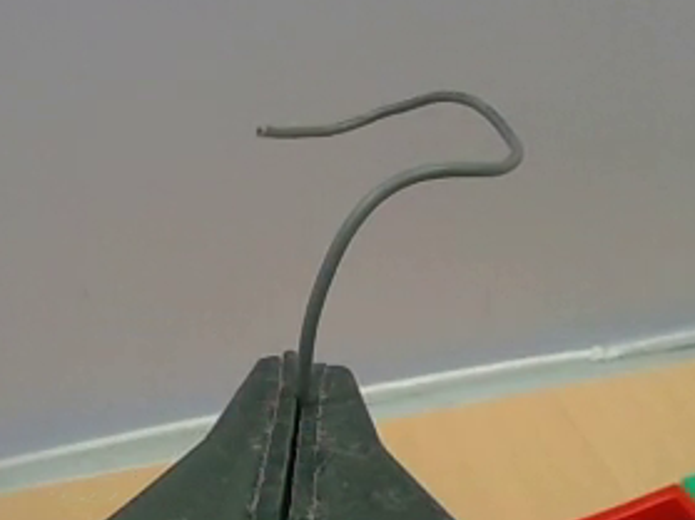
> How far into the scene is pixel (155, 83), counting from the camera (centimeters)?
About 59 cm.
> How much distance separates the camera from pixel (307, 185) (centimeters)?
About 66 cm.
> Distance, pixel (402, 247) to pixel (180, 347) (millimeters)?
About 177 mm.
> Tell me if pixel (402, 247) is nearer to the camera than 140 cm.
Yes.
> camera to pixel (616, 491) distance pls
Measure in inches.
About 27 in.
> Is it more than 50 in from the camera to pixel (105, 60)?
No.
